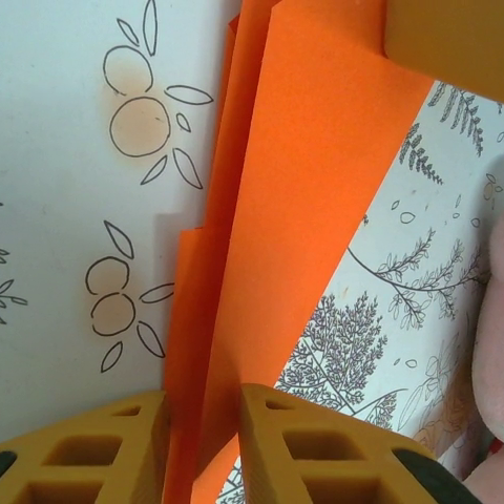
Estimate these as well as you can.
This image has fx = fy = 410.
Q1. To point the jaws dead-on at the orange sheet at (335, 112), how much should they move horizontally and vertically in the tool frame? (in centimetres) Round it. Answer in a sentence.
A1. The sideways and vertical offset from the gripper's axis to the orange sheet at (335, 112) is 3 centimetres to the right and 6 centimetres up.

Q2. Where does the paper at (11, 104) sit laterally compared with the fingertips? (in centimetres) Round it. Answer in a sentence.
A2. The lateral offset of the paper at (11, 104) from the gripper fingertips is 3 centimetres to the left.

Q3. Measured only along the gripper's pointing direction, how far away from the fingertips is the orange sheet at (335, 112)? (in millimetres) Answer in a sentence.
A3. Projected onto the approach axis, the distance from the fingertips to the orange sheet at (335, 112) comes to 28 millimetres.

